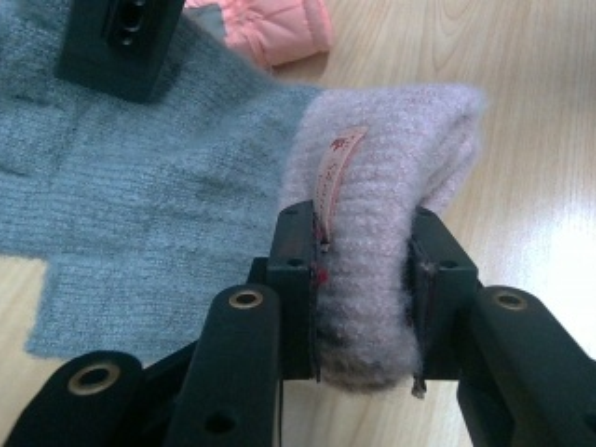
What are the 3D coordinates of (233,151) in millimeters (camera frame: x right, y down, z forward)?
(-18, -21, 117)

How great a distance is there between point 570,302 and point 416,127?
0.427 ft

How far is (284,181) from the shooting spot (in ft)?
0.401

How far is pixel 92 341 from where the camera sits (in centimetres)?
10.3

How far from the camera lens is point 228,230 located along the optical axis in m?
0.114

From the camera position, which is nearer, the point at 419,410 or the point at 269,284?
the point at 269,284

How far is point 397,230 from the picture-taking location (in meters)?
0.087

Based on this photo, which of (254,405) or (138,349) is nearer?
(254,405)

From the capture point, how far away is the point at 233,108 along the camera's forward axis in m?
0.128

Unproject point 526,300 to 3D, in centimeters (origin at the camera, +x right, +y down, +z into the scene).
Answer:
(4.0, 1.4, 6.9)

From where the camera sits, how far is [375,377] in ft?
0.278

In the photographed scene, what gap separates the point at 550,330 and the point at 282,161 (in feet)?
0.281

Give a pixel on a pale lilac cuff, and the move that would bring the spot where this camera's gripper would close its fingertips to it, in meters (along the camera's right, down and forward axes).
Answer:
(397, 140), offset (0.009, -0.027, -0.015)

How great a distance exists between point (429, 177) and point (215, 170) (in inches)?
2.29

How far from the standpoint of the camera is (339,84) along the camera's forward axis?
258 millimetres

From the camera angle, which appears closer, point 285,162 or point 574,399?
point 574,399

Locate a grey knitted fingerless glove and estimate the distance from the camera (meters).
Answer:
(110, 187), 0.107 meters

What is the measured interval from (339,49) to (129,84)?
0.208 metres

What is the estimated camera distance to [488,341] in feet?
0.207
